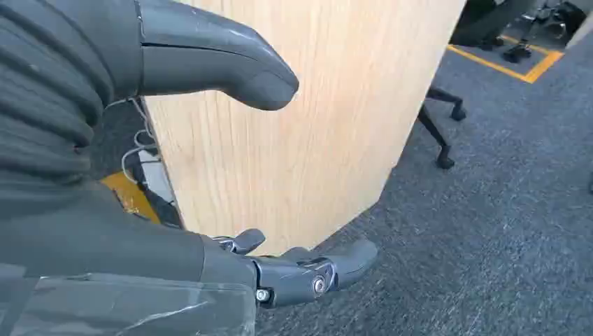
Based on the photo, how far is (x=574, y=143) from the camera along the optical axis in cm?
134.1

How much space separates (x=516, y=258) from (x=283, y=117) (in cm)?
88.6

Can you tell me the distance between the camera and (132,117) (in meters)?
1.13

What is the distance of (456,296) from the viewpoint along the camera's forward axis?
789 mm

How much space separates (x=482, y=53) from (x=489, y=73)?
1.197ft

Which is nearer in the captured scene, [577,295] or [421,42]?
[421,42]

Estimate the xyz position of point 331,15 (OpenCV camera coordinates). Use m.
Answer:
(0.042, -0.185, 0.360)

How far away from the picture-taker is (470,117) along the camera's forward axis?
142.1 cm

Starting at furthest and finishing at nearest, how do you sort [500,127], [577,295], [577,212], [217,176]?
[500,127], [577,212], [577,295], [217,176]

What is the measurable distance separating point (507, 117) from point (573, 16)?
165.4cm

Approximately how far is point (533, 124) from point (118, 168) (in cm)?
176.9

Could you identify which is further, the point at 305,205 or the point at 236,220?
the point at 305,205

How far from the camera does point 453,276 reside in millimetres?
828

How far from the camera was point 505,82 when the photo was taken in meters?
1.73

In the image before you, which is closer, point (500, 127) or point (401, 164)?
point (401, 164)

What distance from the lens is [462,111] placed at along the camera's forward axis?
4.549 feet

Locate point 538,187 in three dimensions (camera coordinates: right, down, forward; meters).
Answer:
(0.899, 0.066, 1.116)

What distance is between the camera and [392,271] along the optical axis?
2.686ft

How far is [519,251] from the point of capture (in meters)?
0.91

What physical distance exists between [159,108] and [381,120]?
0.46 metres

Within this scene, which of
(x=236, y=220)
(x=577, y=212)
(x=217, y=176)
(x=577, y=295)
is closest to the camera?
(x=217, y=176)

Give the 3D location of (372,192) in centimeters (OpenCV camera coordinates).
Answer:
(21.8, 6.3, 87.6)

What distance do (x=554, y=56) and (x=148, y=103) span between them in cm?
281.4
